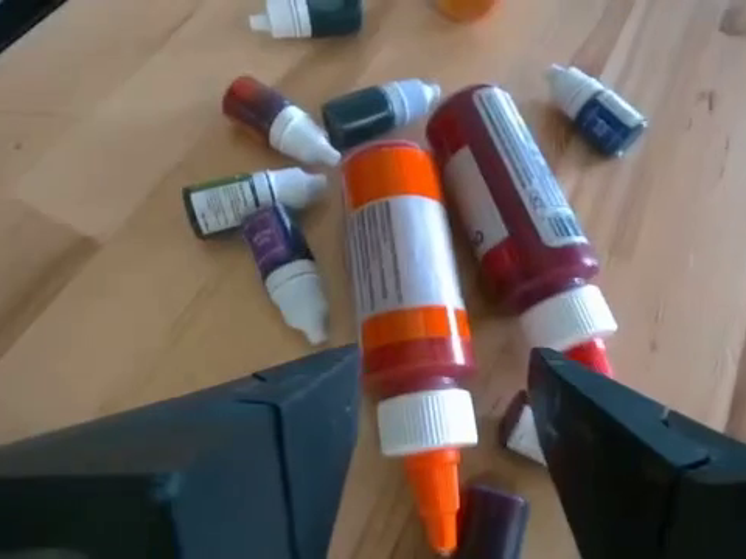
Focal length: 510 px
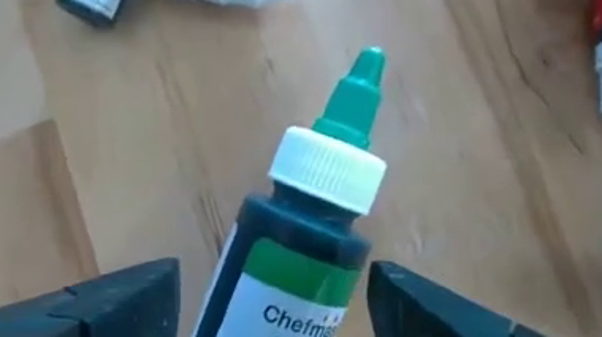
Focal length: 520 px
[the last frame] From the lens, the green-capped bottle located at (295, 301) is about 11.8 cm away.
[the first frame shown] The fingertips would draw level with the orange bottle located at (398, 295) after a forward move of 3.8 cm.
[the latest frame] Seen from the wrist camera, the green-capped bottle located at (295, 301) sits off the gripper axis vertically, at 0.9 cm down.
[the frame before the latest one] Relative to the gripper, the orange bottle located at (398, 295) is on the left.
